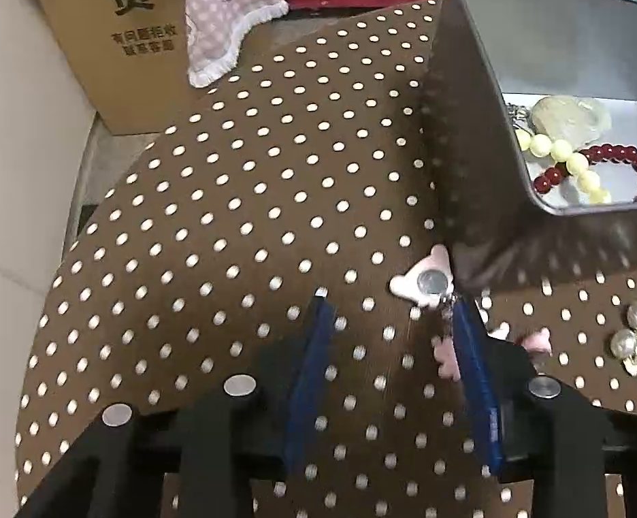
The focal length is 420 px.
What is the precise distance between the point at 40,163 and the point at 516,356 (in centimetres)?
97.4

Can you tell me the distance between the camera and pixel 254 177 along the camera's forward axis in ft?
0.543

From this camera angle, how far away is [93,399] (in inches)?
5.40

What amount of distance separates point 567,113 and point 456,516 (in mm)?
175

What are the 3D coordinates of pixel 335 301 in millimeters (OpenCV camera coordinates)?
(6, 15, 147)

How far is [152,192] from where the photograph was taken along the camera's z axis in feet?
0.541

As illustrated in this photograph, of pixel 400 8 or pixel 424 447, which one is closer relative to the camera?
pixel 424 447

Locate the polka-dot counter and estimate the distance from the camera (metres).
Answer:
(258,209), 0.160 metres

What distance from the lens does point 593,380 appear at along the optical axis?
0.428 ft

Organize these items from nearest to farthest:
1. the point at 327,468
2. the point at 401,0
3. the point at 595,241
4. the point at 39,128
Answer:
the point at 595,241 < the point at 327,468 < the point at 39,128 < the point at 401,0

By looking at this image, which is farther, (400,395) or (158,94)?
(158,94)

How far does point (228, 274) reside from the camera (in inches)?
6.02

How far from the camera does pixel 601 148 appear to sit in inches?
6.15

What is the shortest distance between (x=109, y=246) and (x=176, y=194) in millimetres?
36

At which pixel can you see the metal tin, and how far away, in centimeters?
[612, 128], 16.6 centimeters

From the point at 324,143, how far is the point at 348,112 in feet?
0.066

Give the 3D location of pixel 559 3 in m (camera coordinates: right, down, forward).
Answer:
(0.092, -0.100, 0.122)

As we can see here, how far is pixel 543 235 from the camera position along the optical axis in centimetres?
9.3

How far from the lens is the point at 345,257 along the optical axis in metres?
0.153
